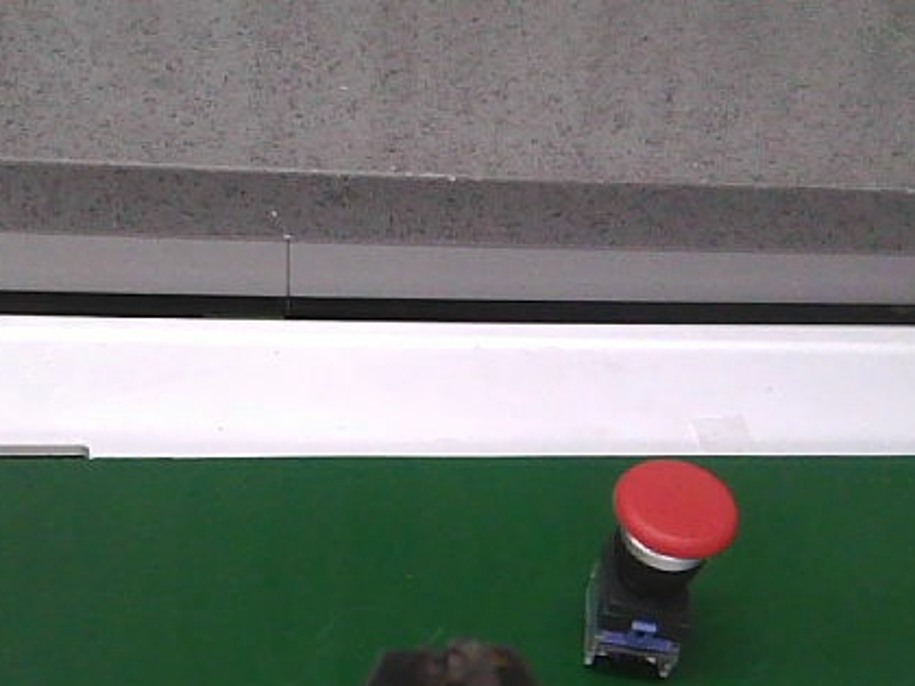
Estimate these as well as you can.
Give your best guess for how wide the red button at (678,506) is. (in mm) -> 38 millimeters.
